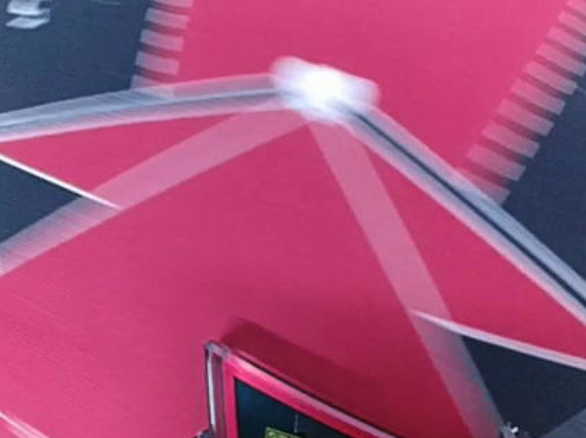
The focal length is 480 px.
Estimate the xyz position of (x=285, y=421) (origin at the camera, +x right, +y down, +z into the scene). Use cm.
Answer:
(-0.2, 4.2, 9.2)

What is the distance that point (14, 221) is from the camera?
120mm

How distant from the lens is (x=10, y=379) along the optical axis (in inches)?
4.36

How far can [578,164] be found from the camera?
4.02 inches

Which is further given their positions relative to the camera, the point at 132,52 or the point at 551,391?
the point at 132,52

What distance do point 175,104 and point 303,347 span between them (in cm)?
6.9

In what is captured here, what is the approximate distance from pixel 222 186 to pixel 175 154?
0.051ft

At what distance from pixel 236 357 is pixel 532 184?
7.9cm

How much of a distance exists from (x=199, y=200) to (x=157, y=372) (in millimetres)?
42

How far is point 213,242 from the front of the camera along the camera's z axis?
0.11m

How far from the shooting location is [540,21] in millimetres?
112

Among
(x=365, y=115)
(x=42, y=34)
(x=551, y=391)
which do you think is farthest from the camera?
(x=42, y=34)

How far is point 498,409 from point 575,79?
0.09 metres

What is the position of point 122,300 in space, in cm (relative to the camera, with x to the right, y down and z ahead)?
(-4.2, 2.0, 11.1)

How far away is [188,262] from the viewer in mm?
110

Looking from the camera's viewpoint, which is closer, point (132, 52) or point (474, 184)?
point (474, 184)

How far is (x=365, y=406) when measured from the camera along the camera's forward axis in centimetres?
9.8

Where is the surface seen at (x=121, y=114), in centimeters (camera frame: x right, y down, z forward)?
(-4.7, -2.8, 12.2)

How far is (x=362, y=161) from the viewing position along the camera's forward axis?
0.11m

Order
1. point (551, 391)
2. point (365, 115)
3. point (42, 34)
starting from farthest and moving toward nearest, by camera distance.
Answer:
point (42, 34) > point (365, 115) > point (551, 391)

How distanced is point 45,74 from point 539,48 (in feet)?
0.47

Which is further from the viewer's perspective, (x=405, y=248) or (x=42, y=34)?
(x=42, y=34)

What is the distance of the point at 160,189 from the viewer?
0.12 meters
